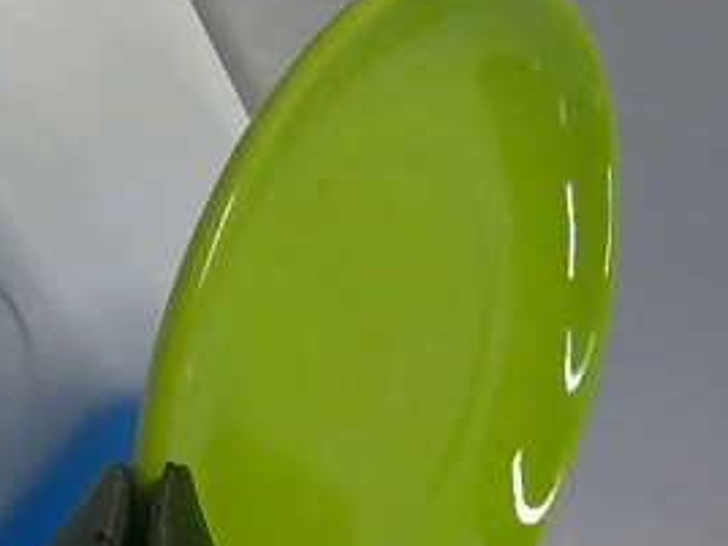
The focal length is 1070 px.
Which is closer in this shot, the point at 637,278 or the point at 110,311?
the point at 110,311

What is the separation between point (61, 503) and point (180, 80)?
20.8cm

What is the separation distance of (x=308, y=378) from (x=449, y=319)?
0.045 metres

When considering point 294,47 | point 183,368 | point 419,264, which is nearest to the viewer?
point 183,368

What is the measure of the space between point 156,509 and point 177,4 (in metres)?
0.425

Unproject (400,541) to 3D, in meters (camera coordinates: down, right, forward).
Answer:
(0.057, 0.008, 0.227)

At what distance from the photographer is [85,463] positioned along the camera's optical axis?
0.440 meters

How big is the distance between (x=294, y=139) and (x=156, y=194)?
340 millimetres

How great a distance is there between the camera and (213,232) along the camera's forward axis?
0.147 m

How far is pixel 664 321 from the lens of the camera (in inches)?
21.07

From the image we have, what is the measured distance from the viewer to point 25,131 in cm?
43.1

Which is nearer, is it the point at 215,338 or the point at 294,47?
the point at 215,338

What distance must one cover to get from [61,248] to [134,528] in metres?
0.347

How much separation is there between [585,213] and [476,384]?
1.72 inches

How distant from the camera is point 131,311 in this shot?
479 millimetres

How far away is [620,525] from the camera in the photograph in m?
0.665

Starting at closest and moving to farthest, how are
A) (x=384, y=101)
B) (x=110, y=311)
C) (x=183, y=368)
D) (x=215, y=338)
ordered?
(x=183, y=368) < (x=215, y=338) < (x=384, y=101) < (x=110, y=311)

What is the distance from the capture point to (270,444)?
0.185 metres

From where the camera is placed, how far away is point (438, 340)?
0.224 m

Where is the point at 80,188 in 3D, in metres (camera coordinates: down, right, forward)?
(-0.037, -0.123, 0.454)

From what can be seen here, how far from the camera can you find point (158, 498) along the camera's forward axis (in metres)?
0.121

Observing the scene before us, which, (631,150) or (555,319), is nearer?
(555,319)

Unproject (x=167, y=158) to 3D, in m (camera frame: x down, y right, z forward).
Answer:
(-0.054, -0.093, 0.500)
